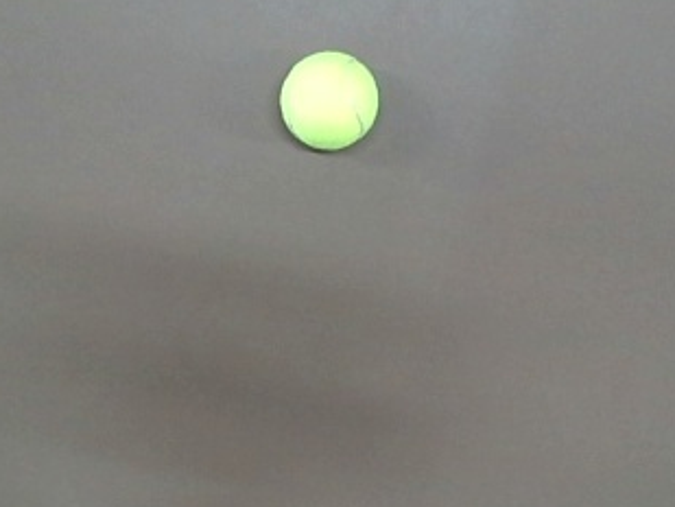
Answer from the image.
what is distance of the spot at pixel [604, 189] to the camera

Depth: 637 millimeters.

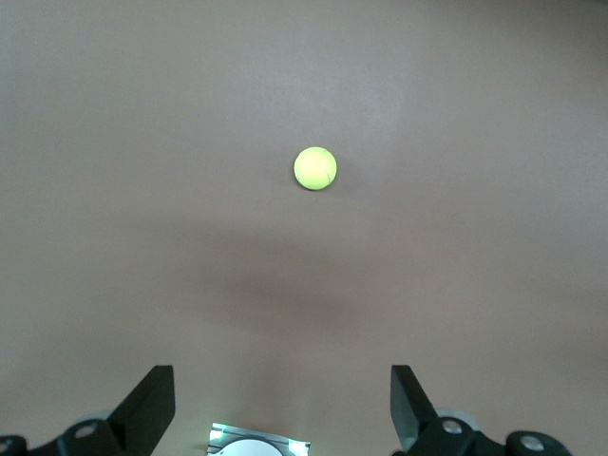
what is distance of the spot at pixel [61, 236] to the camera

Depth: 628 millimeters.

